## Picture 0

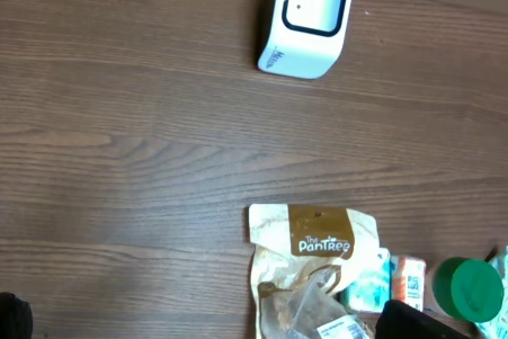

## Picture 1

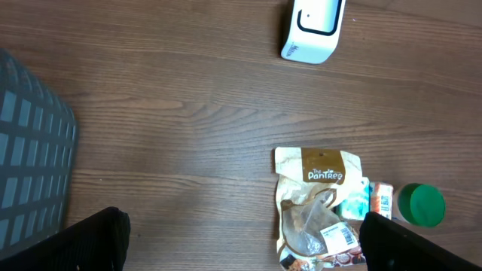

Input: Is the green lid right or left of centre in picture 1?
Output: right
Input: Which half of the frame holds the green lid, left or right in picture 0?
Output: right
